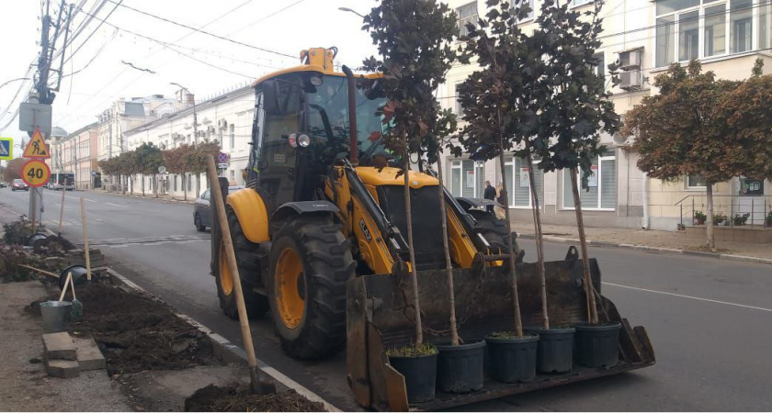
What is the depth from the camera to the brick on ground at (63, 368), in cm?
547.3
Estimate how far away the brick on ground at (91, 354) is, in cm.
576.6
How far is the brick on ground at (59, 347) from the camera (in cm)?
577.0
